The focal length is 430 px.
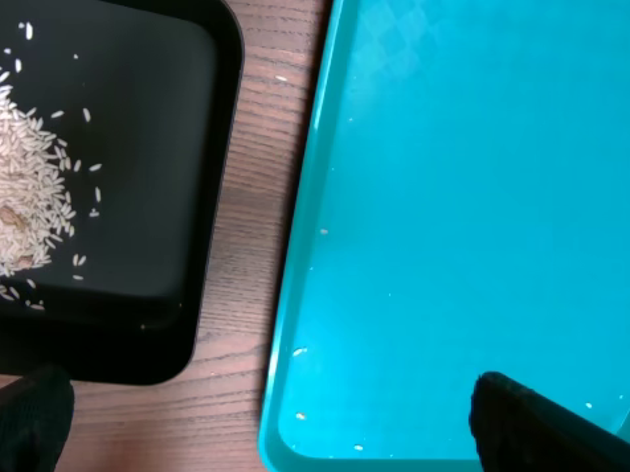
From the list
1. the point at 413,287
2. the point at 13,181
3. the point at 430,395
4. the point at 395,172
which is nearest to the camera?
the point at 13,181

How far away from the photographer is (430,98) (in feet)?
0.761

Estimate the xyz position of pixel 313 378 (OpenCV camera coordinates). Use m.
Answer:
(-0.002, 0.092, 0.278)

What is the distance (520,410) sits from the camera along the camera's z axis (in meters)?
0.082

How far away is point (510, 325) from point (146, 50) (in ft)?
0.896

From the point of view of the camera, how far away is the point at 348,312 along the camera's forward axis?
0.874ft

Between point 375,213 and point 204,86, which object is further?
point 375,213

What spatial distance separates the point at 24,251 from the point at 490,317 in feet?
0.917

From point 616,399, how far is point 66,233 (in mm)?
396

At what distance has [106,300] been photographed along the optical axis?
0.229 metres

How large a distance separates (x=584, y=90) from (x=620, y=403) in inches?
9.49

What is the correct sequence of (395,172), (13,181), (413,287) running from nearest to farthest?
1. (13,181)
2. (395,172)
3. (413,287)

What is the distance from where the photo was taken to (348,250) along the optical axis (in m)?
0.252

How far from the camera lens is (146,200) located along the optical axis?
0.216 meters

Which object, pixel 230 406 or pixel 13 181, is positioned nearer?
pixel 13 181

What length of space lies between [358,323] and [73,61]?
0.209 m

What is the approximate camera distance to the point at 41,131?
0.631 ft

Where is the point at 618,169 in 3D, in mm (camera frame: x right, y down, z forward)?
(180, -39, 272)

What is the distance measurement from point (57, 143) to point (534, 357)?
324 millimetres

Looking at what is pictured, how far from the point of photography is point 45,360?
0.207 meters

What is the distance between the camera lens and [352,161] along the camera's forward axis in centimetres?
23.5

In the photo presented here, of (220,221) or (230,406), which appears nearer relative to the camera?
(220,221)

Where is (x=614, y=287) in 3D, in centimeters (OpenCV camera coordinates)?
(19.8, 3.4, 30.3)
